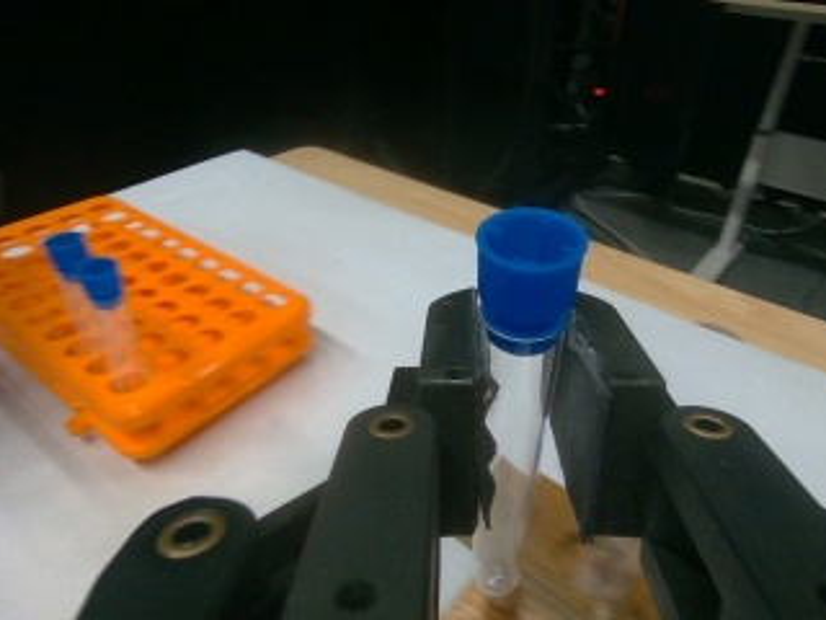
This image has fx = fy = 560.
Which way would a fan aimed from the cap near (533, 238) at the blue-capped test tube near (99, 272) push the air, right or left as seen by the camera?
Left
If image x increased to the left instead, would the x of the cap near (533, 238) minus the x of the blue-capped test tube be negative or positive?
Negative
When painting this scene from back to front, would the cap near (533, 238) be painted before the blue-capped test tube?
No
